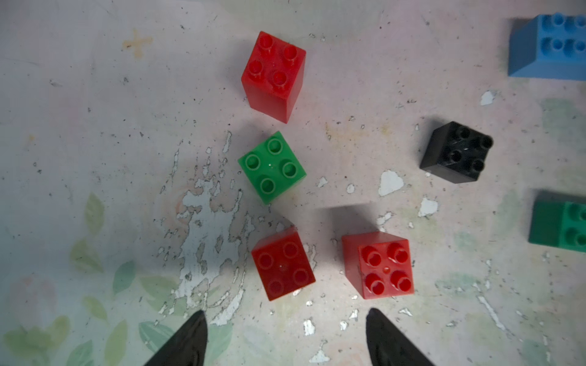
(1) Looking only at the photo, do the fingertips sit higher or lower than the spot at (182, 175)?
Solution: lower
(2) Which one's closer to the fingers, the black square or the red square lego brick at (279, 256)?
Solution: the red square lego brick
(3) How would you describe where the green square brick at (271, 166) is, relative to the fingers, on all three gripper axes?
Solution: 0.9 centimeters left, then 4.5 centimeters up, then 5.8 centimeters forward
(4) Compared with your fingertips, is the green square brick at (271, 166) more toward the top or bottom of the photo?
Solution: top
